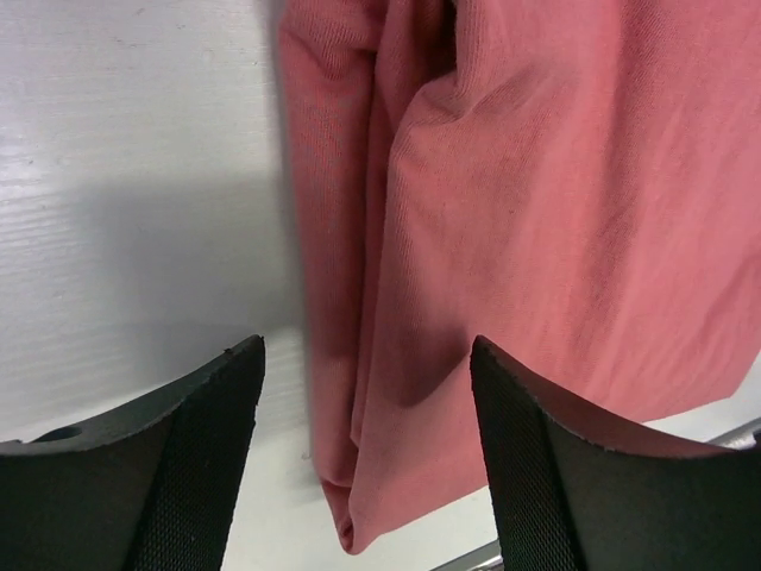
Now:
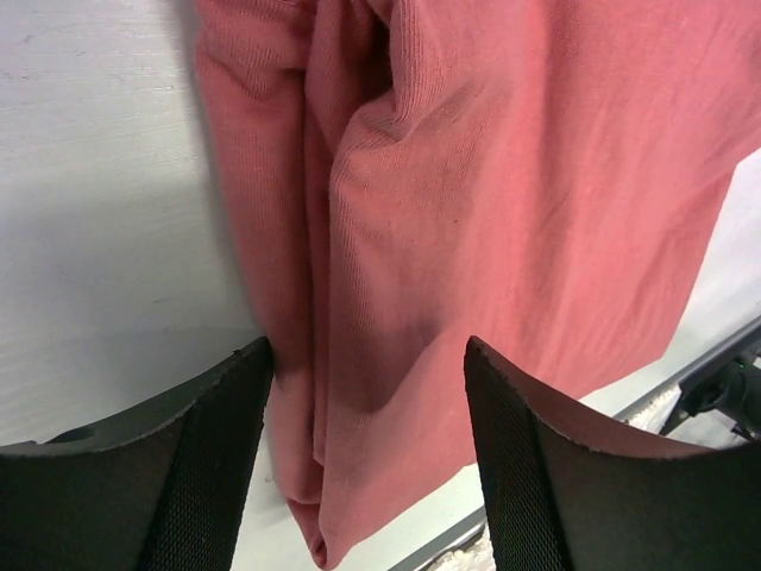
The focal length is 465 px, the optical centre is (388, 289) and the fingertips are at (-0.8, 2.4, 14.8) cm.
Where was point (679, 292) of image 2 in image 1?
[756, 325]
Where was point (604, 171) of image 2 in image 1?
[675, 179]
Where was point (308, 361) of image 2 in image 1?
[354, 334]
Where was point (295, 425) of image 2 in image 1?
[336, 401]
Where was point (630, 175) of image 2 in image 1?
[705, 184]
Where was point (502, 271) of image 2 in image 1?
[558, 273]
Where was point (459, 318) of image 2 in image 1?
[509, 315]
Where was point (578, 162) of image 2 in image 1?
[647, 166]
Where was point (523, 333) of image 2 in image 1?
[576, 343]
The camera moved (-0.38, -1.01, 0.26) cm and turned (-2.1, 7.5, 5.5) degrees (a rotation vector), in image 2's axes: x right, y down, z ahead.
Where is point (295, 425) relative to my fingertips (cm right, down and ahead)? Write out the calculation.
Match in image 1: (336, 401)
Lens distortion: small
Without the rotation = (336, 401) rotated by (2.1, -7.5, -5.5) degrees = (284, 393)
Shift in y = 393 - 425 = -32 px
Pixels from centre = 393 - 289 = 104 px
Depth = (focal length * move down - pixels from centre * move ahead) / shift = (465 * (-1.01) - 104 * 0.26) / (-32) = (-469.65 - 27.04) / (-32) = -496.69 / (-32) = 15.5 cm
Right of the camera = (x - centre x) * depth / focal length = (295 - 388) * 15.5 / 465 = -3.1 cm
Down from the camera = (y - centre y) * depth / focal length = (425 - 289) * 15.5 / 465 = 4.5 cm
From the fingertips = (right, down, depth) - fingertips = (-3.1, 4.5, 15.5) - (-0.8, 2.4, 14.8) = (-2.3, 2.1, 0.7) cm
Between the fingers? no
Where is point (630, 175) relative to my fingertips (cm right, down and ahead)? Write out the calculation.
Match in image 1: (705, 184)
Lens distortion: small
Without the rotation = (705, 184) rotated by (2.1, -7.5, -5.5) degrees = (614, 149)
Shift in y = 149 - 175 = -26 px
Pixels from centre = 149 - 289 = -140 px
Depth = (focal length * move down - pixels from centre * move ahead) / shift = (465 * (-1.01) - (-140) * 0.26) / (-26) = (-469.65 - (-36.4)) / (-26) = -433.25 / (-26) = 16.7 cm
Right of the camera = (x - centre x) * depth / focal length = (630 - 388) * 16.7 / 465 = 8.7 cm
Down from the camera = (y - centre y) * depth / focal length = (175 - 289) * 16.7 / 465 = -4.1 cm
From the fingertips = (right, down, depth) - fingertips = (8.7, -4.1, 16.7) - (-0.8, 2.4, 14.8) = (9.5, -6.5, 1.9) cm
Between the fingers? no
